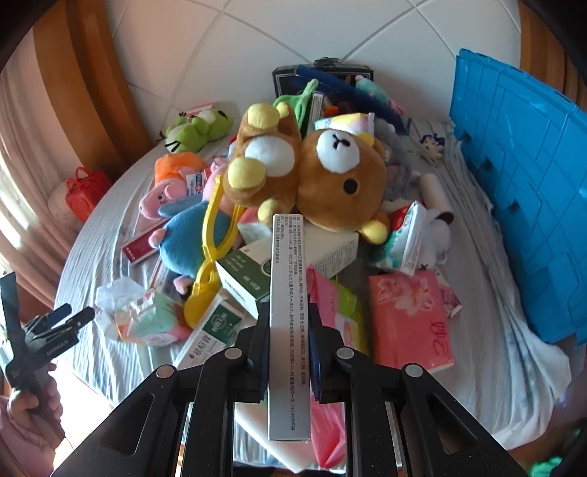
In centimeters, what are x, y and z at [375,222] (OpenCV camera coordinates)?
(9.3, -3.0, 23.1)

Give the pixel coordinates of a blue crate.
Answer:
[521, 176]

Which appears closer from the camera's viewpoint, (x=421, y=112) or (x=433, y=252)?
(x=433, y=252)

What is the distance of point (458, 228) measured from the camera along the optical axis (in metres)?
0.31

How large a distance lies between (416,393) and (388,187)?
322mm

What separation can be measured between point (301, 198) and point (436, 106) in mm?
765

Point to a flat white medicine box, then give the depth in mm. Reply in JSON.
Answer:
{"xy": [289, 323], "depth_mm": 98}

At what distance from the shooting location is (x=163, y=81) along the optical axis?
1.823 ft

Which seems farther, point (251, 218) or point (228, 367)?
point (251, 218)

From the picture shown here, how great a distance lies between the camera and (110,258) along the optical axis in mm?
384

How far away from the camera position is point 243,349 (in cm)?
8.4

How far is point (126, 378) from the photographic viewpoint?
0.24 m

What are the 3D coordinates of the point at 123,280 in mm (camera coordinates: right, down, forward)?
(-250, 45, 274)

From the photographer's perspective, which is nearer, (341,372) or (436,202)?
(341,372)

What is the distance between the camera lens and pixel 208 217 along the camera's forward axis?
24.9 centimetres

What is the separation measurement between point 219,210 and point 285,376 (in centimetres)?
23.3

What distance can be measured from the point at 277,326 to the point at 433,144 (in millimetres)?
561

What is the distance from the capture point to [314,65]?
46.6 centimetres

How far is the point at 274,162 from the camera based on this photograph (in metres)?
0.20
